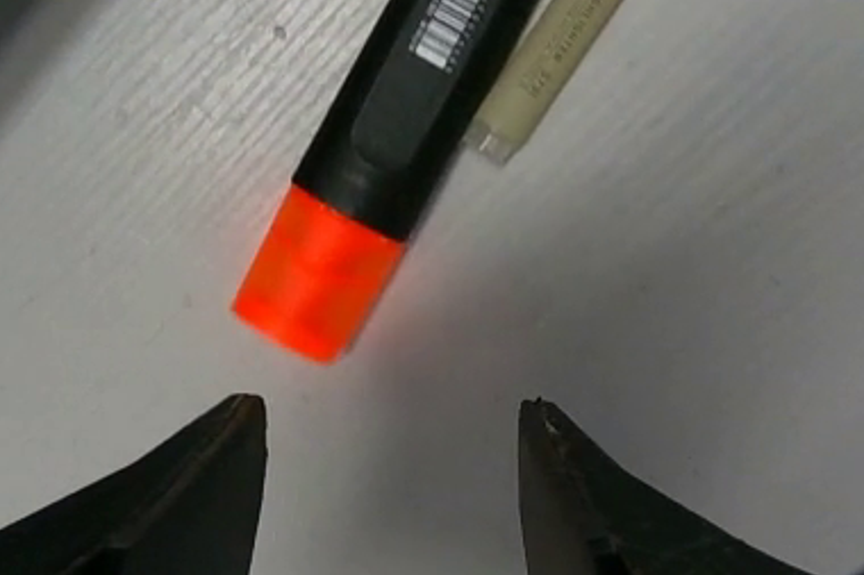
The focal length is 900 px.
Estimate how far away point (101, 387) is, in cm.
21.4
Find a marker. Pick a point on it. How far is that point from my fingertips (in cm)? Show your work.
Where the fingertips would meet: pixel (387, 420), depth: about 14.9 cm
Marker: pixel (428, 62), depth: about 17.7 cm
Forward = object depth - fingertip depth = 17.7 - 14.9 = 2.8 cm
Right of the fingertips: about 0.7 cm
Down from the fingertips: about -6.8 cm
Distance = sqrt(forward^2 + right^2 + down^2) = sqrt(2.8^2 + 0.7^2 + (-6.8)^2) = 7.4 cm
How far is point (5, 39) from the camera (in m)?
0.195
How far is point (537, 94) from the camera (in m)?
0.184
